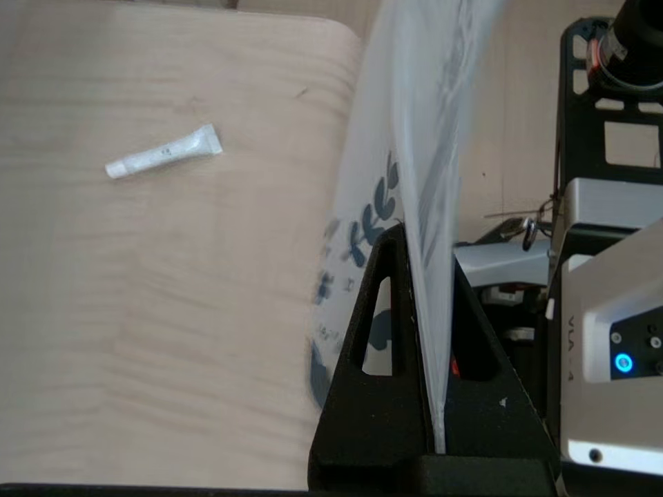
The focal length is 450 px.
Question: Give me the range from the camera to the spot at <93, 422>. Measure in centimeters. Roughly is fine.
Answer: 26cm

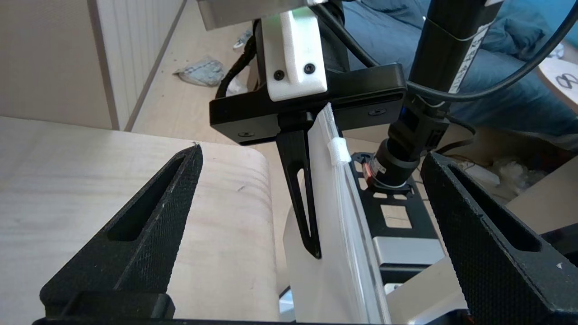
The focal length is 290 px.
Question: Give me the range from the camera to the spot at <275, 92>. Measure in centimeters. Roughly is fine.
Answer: 16cm

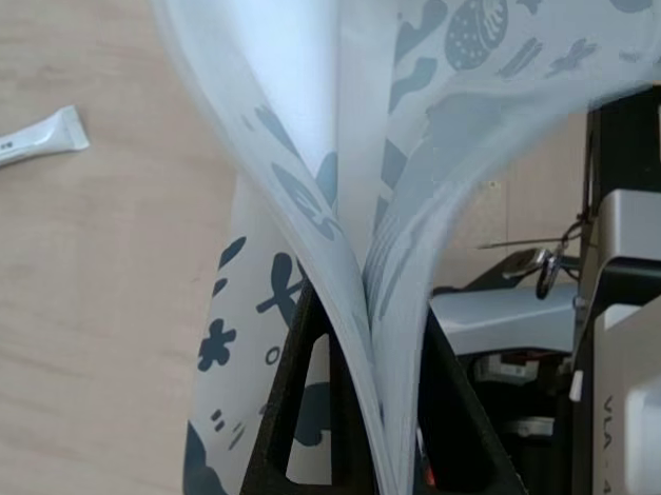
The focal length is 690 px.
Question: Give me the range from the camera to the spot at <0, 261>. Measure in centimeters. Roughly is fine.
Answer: 29cm

